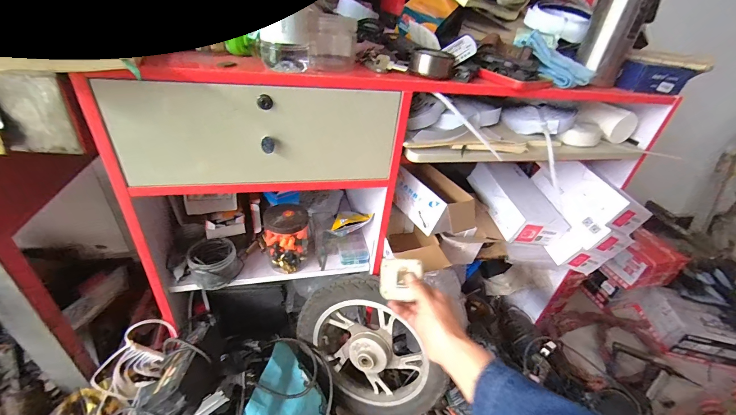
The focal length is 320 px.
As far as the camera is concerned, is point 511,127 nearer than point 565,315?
Yes

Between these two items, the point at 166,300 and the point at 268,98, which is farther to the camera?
the point at 166,300

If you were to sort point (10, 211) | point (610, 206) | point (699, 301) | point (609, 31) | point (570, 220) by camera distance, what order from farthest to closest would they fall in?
point (699, 301), point (570, 220), point (610, 206), point (609, 31), point (10, 211)

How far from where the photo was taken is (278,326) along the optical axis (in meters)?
0.89

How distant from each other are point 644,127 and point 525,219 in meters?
0.31

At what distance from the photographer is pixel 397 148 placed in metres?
0.53

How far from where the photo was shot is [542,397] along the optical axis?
0.34 m

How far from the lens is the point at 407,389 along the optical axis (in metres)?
0.70

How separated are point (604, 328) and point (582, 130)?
881 mm

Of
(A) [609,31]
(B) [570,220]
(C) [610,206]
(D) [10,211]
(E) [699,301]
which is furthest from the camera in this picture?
(E) [699,301]

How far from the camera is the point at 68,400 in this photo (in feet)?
1.97

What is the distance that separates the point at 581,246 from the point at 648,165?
1.25 m

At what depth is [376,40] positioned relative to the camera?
1.911 feet

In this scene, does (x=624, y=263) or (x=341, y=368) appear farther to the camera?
(x=624, y=263)

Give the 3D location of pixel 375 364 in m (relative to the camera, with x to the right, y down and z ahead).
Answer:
(0.017, 0.335, 0.680)

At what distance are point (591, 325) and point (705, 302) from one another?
1.296ft

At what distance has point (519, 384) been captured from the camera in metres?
0.35

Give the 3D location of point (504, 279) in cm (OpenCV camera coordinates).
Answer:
(44.5, 23.6, 103.7)

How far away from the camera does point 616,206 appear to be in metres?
0.63

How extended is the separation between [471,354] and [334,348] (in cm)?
51.6

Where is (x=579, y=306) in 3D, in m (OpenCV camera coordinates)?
(0.856, 0.401, 1.283)

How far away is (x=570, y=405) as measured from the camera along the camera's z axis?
12.75 inches

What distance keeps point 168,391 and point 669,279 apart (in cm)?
153.4
